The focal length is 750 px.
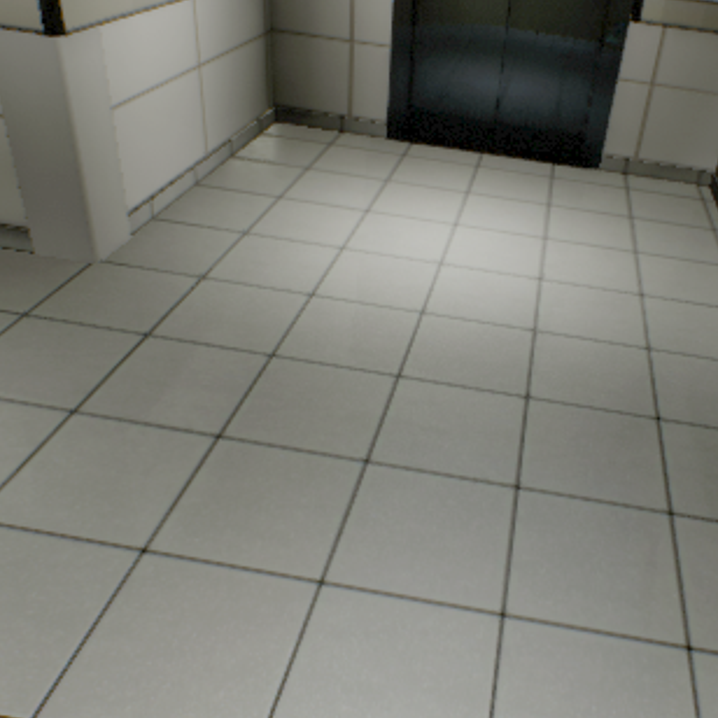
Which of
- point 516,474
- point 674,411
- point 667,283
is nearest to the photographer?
point 516,474

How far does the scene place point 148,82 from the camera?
3.74 m

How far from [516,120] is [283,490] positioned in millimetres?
3637

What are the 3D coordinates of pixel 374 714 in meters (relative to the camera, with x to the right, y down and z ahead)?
(0.05, 0.83, 1.77)

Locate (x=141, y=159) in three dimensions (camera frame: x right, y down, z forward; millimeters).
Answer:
(-1023, -972, 3807)

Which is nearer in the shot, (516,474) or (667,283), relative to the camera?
(516,474)

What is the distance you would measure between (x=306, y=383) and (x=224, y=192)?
73.9 inches

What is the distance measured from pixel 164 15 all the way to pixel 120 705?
316cm

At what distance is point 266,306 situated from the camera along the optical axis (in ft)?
10.8

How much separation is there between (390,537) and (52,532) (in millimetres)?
936

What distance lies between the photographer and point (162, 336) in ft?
10.1

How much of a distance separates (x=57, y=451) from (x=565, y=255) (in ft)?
8.36

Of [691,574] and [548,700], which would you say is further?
[691,574]

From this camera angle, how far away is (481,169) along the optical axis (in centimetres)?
485

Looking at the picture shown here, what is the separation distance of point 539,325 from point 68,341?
1897mm

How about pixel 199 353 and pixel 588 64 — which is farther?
pixel 588 64

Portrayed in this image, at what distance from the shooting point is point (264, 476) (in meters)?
2.43

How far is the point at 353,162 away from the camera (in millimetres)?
4831

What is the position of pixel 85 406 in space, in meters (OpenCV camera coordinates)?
(-0.90, 0.16, 2.71)

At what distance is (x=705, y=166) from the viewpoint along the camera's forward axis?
4.75 m

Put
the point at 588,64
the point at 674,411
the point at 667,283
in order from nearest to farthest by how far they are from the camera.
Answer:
the point at 674,411
the point at 667,283
the point at 588,64

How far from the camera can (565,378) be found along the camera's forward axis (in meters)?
2.89

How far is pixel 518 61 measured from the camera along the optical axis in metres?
4.84
